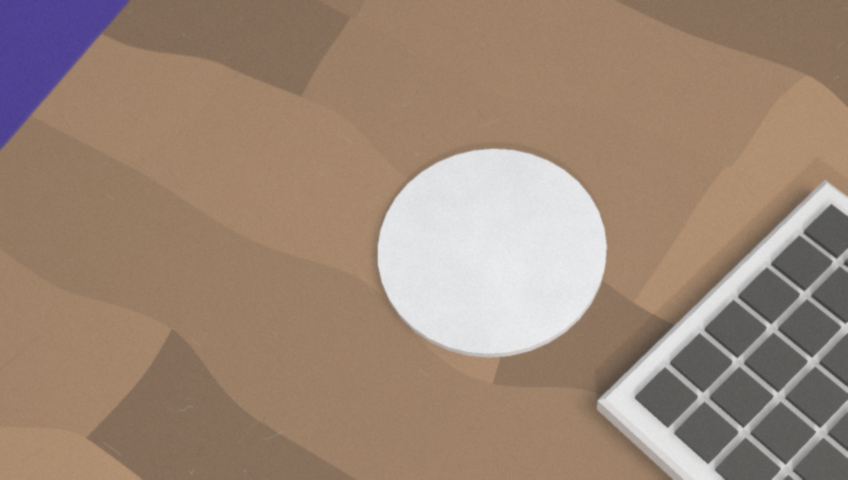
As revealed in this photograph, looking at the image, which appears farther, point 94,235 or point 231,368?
point 94,235

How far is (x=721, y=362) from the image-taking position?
44.3 cm

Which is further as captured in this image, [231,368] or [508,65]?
[508,65]

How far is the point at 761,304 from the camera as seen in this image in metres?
0.452

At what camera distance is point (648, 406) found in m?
0.438

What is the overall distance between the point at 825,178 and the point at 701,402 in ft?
0.384

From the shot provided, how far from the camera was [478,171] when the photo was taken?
0.506m

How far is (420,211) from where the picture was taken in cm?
50.0

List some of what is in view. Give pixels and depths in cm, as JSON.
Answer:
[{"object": "coaster", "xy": [492, 253], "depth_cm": 48.7}]

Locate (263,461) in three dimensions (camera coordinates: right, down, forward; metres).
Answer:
(-0.061, 0.085, 0.462)

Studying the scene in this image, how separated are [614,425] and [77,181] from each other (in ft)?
0.836

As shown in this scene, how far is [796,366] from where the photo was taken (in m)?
0.439

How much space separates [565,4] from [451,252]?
5.33 inches

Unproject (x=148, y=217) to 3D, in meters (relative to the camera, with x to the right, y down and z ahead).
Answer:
(-0.118, -0.010, 0.517)

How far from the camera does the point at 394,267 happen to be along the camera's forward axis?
48.9 centimetres

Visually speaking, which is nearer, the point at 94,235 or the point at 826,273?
the point at 826,273

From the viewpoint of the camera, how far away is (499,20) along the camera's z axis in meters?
0.545

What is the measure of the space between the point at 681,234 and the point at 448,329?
102mm
